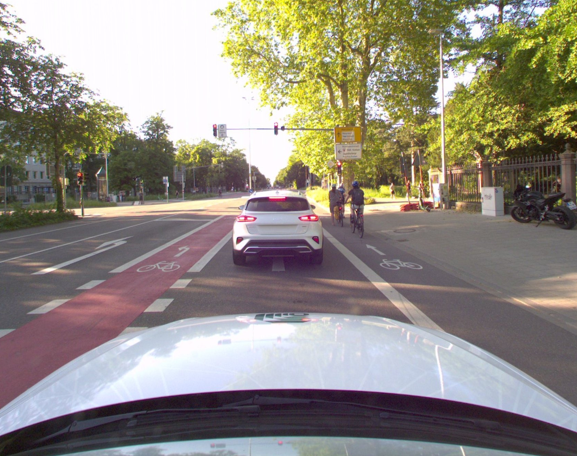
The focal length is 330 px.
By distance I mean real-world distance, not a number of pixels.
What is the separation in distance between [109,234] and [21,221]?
353 inches

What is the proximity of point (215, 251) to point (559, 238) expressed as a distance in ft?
26.2

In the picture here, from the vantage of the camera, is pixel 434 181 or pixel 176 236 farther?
pixel 434 181

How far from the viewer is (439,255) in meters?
7.58

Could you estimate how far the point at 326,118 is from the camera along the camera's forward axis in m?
22.5

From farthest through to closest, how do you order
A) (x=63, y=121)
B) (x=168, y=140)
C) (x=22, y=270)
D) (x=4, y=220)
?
(x=168, y=140) → (x=63, y=121) → (x=4, y=220) → (x=22, y=270)

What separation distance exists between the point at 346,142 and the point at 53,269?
736 inches

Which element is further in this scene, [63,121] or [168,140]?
[168,140]

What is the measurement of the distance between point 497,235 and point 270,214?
627cm

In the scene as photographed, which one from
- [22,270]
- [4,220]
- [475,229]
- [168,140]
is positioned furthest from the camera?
[168,140]

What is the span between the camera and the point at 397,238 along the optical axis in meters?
10.0

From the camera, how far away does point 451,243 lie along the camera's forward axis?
8509mm

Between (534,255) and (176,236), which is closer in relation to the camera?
(534,255)

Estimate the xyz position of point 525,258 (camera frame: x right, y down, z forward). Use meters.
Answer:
(4.51, 0.54, 6.63)

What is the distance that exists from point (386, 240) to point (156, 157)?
63.6 metres

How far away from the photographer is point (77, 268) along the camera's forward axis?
6.62 meters

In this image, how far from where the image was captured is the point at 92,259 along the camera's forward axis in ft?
24.3

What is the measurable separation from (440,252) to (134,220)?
14625 mm

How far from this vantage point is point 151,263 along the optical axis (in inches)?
277

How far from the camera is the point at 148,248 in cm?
887

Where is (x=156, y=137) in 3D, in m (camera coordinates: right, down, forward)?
(-25.04, -16.92, 60.57)

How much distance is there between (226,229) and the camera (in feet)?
41.5

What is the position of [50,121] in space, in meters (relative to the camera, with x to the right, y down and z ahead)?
(-14.27, -6.26, 18.77)
